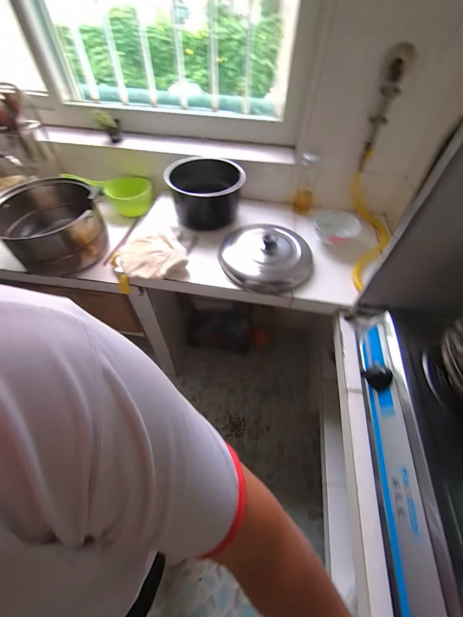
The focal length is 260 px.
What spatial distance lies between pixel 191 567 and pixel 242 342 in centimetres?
97.2

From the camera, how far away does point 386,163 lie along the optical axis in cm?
83.3

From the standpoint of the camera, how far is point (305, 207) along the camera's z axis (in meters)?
0.94

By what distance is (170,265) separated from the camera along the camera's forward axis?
2.350 ft

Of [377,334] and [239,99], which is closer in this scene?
[377,334]

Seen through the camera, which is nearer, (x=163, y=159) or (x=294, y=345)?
(x=163, y=159)

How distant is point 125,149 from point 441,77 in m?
0.93

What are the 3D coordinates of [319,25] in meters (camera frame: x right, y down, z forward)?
(0.224, -0.716, 0.667)

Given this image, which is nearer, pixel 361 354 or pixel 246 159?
pixel 361 354

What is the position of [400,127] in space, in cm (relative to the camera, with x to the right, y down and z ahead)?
(47.6, -51.1, 74.4)

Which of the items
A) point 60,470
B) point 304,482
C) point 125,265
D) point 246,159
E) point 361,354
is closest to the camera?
point 60,470

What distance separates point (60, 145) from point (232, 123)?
0.61 meters

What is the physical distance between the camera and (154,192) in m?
1.03

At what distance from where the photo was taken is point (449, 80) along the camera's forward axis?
0.65 metres

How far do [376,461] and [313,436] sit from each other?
808 millimetres

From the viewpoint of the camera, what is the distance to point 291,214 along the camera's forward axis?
93.4 cm

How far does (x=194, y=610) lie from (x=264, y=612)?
1003 millimetres

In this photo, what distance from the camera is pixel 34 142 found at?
3.016 feet

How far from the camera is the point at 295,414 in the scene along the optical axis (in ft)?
4.23

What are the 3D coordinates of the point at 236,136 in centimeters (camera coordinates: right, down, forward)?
(1.7, -61.8, 94.5)

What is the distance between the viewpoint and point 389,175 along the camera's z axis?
863mm

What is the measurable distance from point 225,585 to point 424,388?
98.6cm

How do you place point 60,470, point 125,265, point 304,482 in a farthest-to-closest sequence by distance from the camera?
point 304,482, point 125,265, point 60,470
